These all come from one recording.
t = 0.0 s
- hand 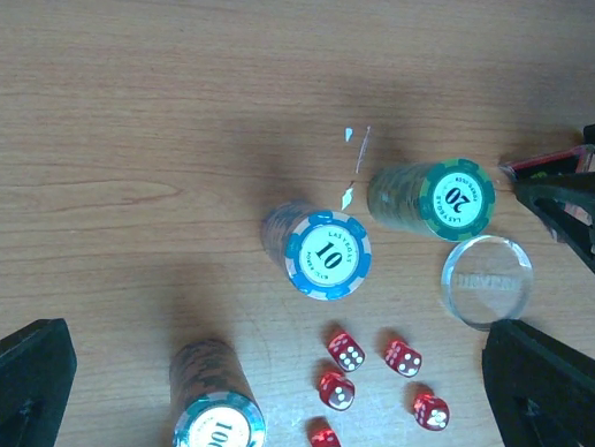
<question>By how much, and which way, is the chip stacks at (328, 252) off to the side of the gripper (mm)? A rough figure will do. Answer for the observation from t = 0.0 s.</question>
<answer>22 mm right</answer>
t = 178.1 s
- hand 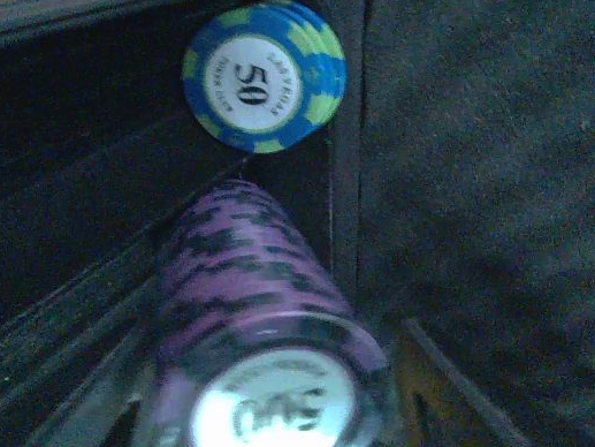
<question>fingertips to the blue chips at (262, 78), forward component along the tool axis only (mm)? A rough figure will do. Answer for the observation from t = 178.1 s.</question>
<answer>approximately 47 mm</answer>
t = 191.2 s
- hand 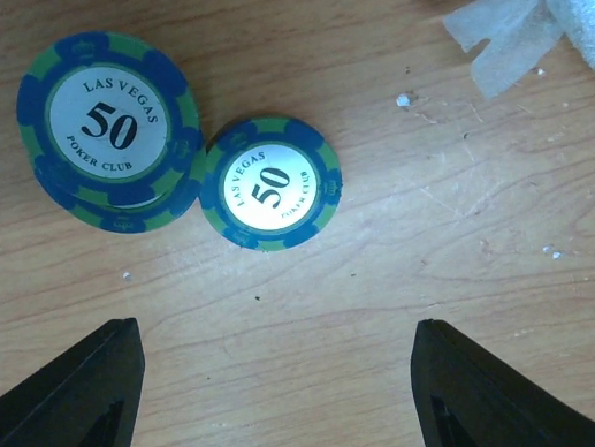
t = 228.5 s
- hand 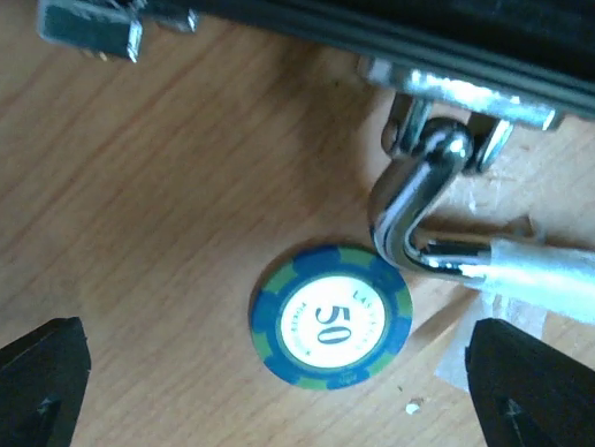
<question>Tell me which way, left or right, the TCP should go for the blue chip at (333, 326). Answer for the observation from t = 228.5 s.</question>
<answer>right</answer>
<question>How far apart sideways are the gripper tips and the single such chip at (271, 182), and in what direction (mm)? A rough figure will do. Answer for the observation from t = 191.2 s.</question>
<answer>2 mm left</answer>
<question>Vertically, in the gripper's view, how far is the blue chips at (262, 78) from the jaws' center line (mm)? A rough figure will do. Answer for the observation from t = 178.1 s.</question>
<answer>47 mm up</answer>
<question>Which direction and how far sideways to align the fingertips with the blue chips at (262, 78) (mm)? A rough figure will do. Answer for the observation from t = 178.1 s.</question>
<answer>4 mm left</answer>
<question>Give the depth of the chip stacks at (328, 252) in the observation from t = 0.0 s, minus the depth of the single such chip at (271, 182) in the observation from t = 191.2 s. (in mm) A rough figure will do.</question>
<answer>76 mm</answer>
